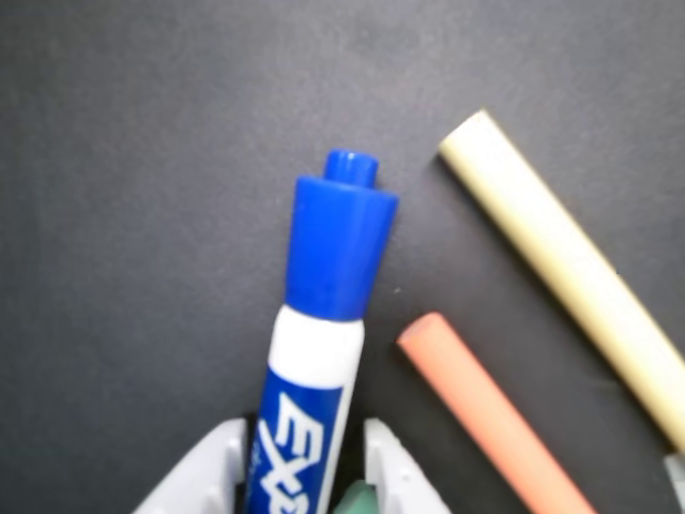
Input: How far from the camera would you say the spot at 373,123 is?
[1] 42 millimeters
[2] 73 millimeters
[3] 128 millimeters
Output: 2
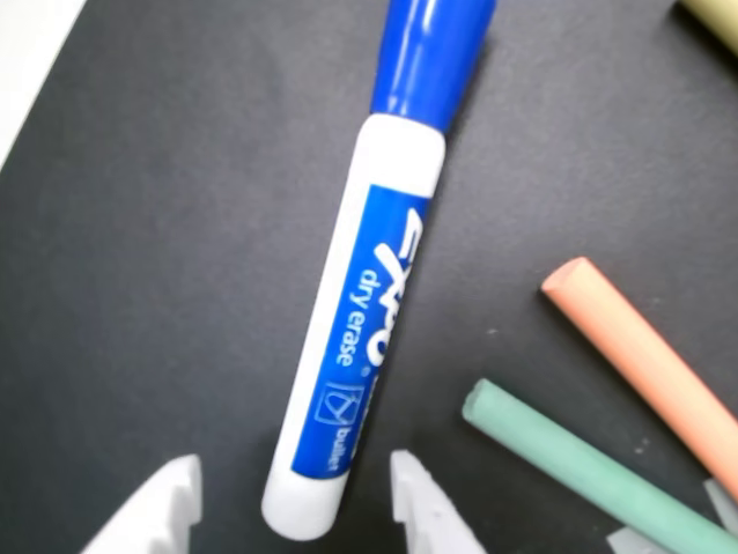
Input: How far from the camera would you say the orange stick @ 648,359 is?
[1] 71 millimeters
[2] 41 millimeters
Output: 1
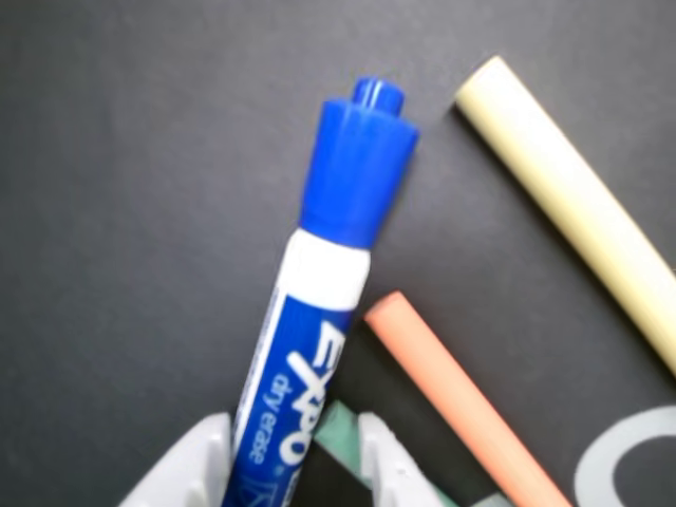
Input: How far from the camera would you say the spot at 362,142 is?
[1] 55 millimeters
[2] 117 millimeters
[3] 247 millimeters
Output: 1
